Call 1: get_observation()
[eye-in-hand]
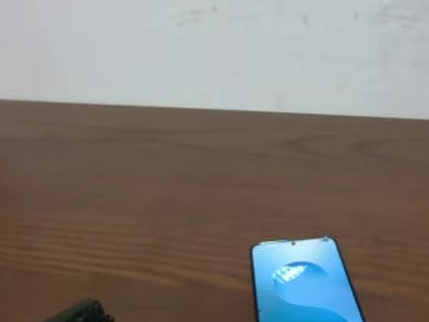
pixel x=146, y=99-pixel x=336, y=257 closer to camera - Pixel x=336, y=257
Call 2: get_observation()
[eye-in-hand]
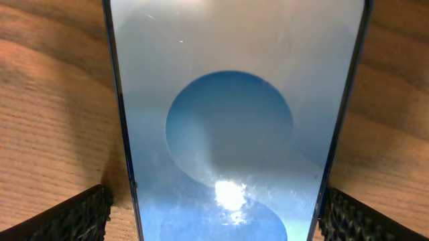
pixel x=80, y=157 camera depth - 8.9 cm
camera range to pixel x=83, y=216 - 7.9 cm
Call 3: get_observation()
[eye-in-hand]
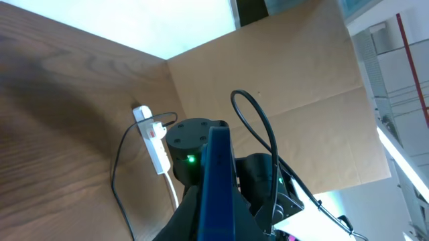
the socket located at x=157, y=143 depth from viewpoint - 66.2 cm
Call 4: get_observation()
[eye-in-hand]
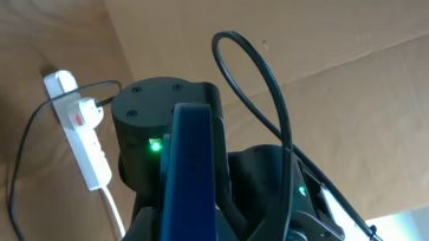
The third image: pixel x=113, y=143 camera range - 51.5 cm
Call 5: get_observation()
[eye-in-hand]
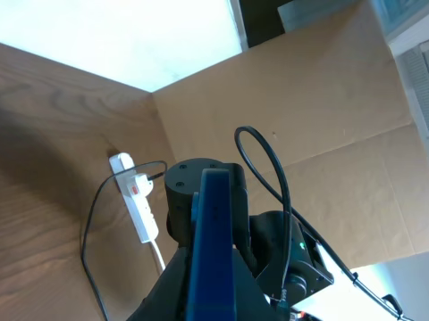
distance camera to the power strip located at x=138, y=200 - 65.8 cm
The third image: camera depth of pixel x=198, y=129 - 23.9 cm
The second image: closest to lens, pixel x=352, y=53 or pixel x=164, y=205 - Pixel x=352, y=53
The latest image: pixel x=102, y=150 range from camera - 63.9 cm
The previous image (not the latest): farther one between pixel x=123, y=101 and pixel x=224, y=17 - Pixel x=224, y=17
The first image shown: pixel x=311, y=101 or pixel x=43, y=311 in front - Pixel x=43, y=311
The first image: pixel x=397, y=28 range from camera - 51.8 cm
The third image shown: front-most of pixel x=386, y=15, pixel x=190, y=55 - Pixel x=190, y=55
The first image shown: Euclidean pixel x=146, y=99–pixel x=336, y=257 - 42.2 cm
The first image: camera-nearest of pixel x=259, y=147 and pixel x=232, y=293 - Pixel x=232, y=293
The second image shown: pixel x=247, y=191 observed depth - 8.6 cm
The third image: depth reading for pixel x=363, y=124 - 91.4 cm
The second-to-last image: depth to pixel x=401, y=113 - 97.7 cm
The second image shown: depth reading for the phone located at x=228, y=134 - 7.6 cm
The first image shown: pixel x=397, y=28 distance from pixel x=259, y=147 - 24.1 cm
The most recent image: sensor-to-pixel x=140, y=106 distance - 94.1 cm
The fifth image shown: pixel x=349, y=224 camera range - 97.1 cm
